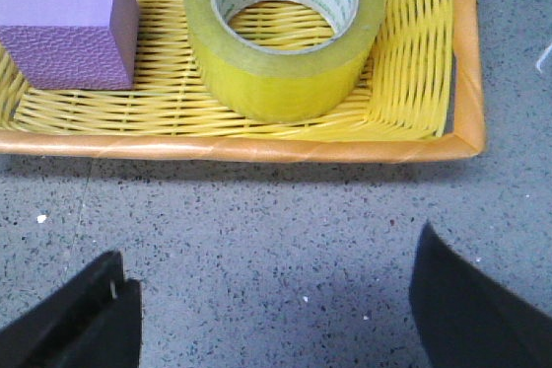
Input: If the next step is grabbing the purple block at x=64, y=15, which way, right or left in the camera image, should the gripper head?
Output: left
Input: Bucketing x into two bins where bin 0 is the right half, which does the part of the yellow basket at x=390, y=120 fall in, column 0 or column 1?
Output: column 0
